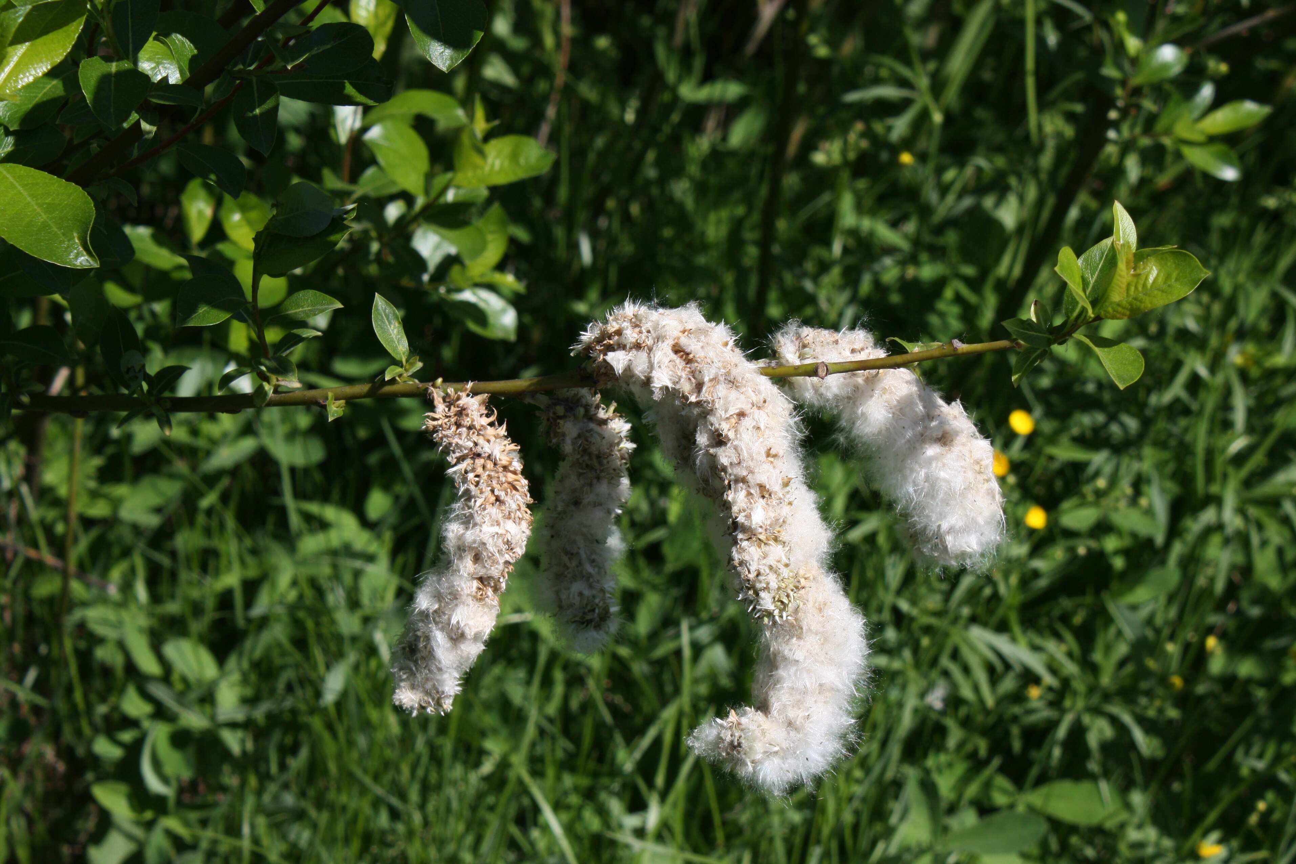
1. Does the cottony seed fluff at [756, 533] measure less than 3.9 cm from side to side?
Yes
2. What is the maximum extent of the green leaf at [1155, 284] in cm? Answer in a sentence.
The overall length of the green leaf at [1155, 284] works out to 2.1 cm.
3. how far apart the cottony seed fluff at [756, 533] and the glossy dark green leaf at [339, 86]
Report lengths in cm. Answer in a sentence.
Going straight from the cottony seed fluff at [756, 533] to the glossy dark green leaf at [339, 86] covers 11.7 cm.
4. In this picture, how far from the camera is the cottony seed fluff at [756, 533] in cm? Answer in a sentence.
The distance from the camera to the cottony seed fluff at [756, 533] comes out to 24.1 cm.
